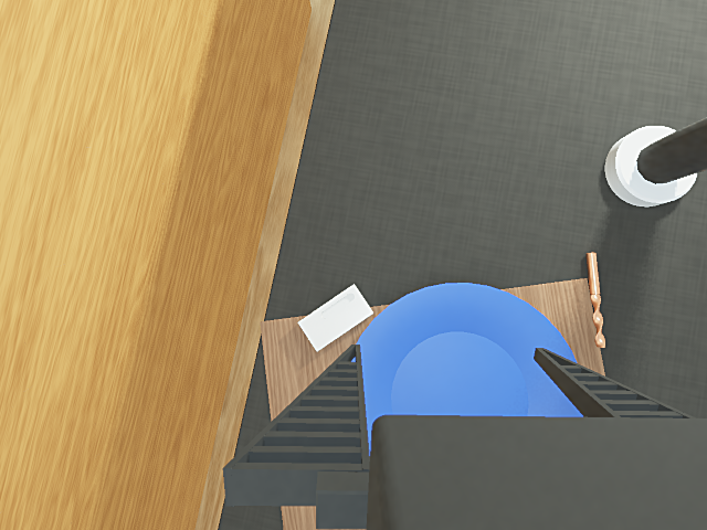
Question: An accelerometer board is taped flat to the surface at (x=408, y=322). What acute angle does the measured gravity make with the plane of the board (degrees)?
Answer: around 79 degrees

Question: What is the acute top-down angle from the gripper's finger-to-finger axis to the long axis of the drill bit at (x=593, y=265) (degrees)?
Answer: around 86 degrees

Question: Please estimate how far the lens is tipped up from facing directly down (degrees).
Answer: around 5 degrees

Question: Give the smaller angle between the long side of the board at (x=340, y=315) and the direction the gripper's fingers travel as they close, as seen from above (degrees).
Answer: around 35 degrees

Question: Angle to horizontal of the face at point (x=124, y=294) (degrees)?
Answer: around 90 degrees

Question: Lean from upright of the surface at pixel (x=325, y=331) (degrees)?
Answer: around 90 degrees

